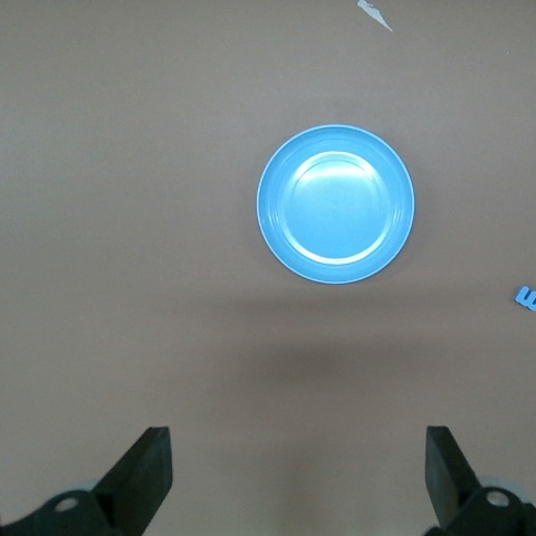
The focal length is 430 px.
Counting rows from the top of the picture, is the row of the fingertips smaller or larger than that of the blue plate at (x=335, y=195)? larger
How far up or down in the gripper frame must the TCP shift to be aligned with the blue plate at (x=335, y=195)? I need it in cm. up 12.6
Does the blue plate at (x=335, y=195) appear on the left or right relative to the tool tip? right
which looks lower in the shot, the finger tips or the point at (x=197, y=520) the point at (x=197, y=520)
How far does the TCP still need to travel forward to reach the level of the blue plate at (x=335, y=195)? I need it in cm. 40.2
